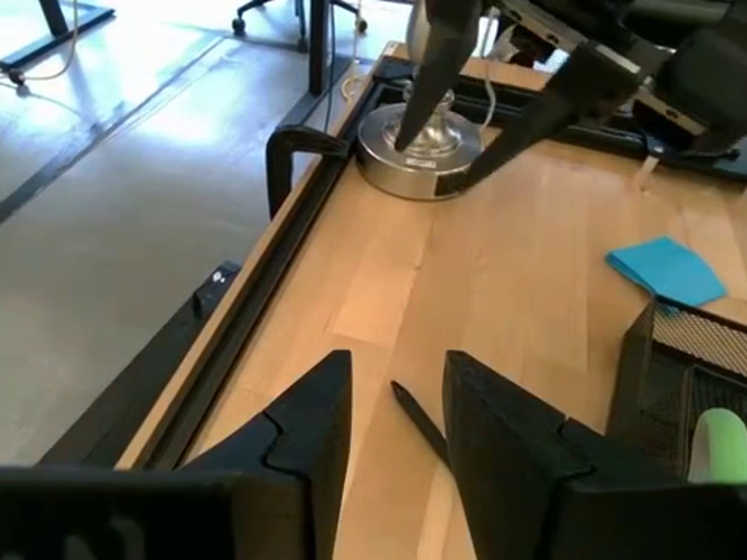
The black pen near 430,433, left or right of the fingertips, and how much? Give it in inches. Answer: Right by 1.7 in.
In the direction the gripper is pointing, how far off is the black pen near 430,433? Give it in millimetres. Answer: 176 mm.
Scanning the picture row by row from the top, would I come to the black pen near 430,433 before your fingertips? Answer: No.
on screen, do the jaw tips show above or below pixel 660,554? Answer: Above.
